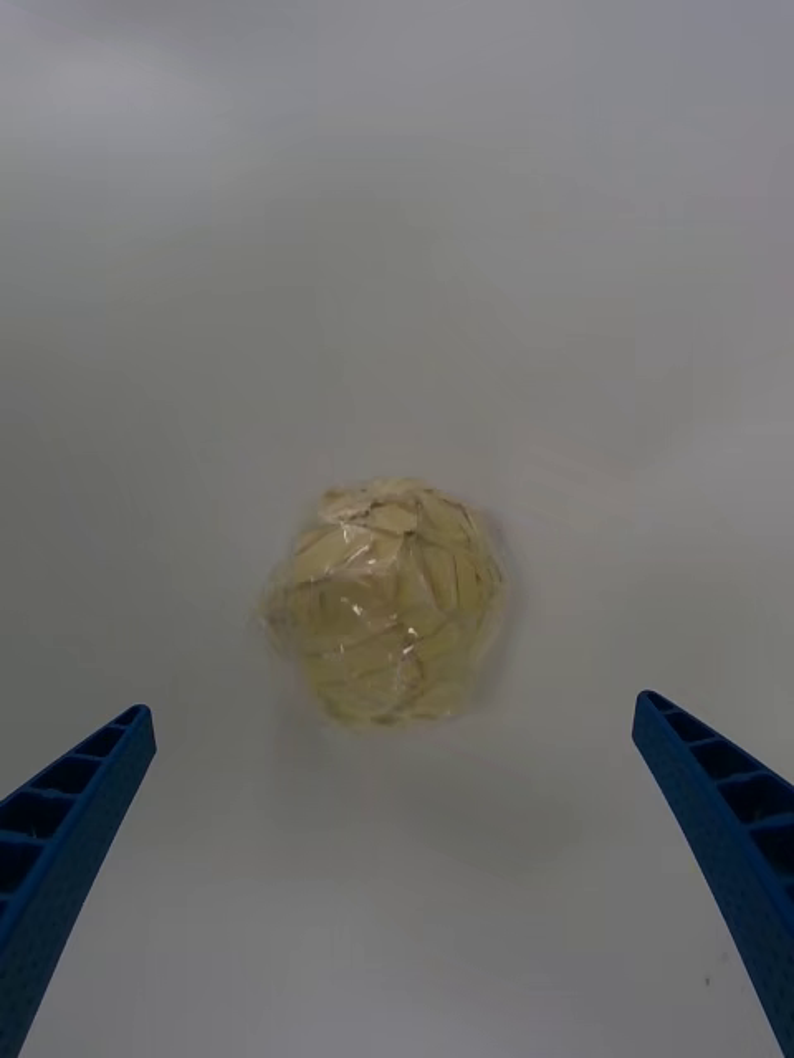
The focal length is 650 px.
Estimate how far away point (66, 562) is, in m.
0.216
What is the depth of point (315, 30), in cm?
23.3
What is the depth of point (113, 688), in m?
0.210
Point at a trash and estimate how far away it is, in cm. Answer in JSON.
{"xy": [391, 627], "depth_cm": 14.9}
